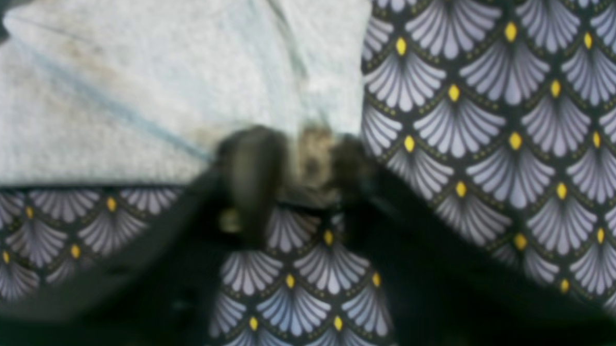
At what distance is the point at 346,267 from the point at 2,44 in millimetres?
173

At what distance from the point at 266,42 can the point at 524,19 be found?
0.350 feet

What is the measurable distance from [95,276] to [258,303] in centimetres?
9.1

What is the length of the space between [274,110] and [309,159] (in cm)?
2.3

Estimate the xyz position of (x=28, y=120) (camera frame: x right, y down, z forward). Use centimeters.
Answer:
(-11.4, -2.2, 11.3)

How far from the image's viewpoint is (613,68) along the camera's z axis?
0.120m

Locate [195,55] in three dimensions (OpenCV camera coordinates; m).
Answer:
(-0.044, -0.046, 0.109)

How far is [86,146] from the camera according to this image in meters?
0.113

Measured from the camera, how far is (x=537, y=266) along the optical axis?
0.418 feet

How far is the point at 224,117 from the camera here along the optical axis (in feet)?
0.364

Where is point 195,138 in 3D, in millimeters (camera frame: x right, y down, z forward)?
(-44, -14, 112)

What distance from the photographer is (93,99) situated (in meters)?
0.111

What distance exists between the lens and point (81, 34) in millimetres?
109

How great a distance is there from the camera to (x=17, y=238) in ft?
0.431

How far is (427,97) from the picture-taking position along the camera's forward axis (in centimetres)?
12.2

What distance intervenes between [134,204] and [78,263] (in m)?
0.047

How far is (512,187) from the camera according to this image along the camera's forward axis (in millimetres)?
125

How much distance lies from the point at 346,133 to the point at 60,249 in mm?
143
